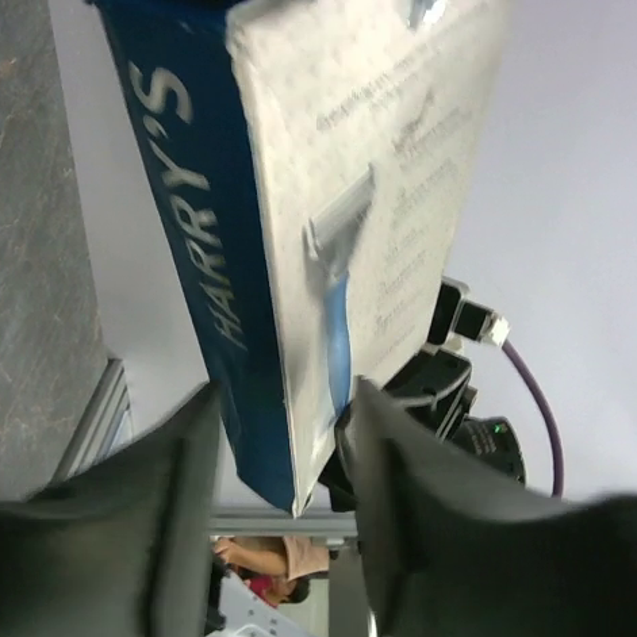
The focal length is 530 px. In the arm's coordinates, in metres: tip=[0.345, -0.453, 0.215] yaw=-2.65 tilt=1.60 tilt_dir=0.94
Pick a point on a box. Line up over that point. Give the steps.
Box: pixel (307, 129)
Spot straight below the gripper: (287, 392)
Gap right in the image ≈ 0.028 m
Gap up in the image ≈ -0.072 m, after correcting for the viewing angle (in raw pixels, the point is above the landing spot)
Image right, in the arm's axes = (cos(yaw), sin(yaw)) = (cos(-2.65), sin(-2.65)) = (-0.882, -0.472)
Image up, in the arm's axes = (-sin(yaw), cos(yaw)) = (0.472, -0.882)
Move = gap right × image right + gap up × image up = 0.028 × (-0.882, -0.472) + (-0.072) × (0.472, -0.882) = (-0.059, 0.050) m
New position = tip + move = (0.345, -0.453) + (-0.059, 0.050) = (0.286, -0.403) m
Distance to move = √((-0.059)² + 0.050²) = 0.077 m
Lined up before moving (within 0.02 m)? 0.077 ≥ 0.02, so no
